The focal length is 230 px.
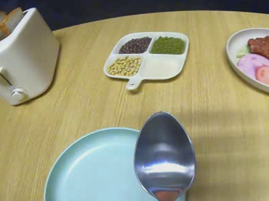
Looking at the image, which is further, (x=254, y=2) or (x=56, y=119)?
(x=254, y=2)

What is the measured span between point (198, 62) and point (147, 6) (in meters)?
0.39

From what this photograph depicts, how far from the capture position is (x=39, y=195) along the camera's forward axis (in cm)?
33.7

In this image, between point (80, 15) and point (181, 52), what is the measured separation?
515 millimetres

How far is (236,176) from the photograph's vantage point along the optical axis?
0.28m

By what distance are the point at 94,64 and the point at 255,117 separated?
1.218ft

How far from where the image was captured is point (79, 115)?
0.43 meters

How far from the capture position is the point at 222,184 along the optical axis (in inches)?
10.83

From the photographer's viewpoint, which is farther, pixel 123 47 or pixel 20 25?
pixel 123 47

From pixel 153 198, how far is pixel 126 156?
0.279 ft

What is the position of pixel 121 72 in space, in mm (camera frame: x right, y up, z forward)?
(-27, 65, 462)

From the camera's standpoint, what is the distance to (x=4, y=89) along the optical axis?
0.45 m

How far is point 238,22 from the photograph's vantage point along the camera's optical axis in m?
0.54

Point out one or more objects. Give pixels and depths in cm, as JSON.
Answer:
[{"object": "spoon", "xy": [164, 160], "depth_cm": 15.1}, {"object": "plate", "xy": [86, 195], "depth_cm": 30.7}]

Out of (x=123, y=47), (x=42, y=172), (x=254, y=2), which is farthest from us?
(x=254, y=2)

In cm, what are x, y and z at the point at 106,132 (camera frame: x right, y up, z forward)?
(-4.4, -5.5, 34.7)

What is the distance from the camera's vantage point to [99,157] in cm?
34.2

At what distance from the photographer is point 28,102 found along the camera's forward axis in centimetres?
50.2
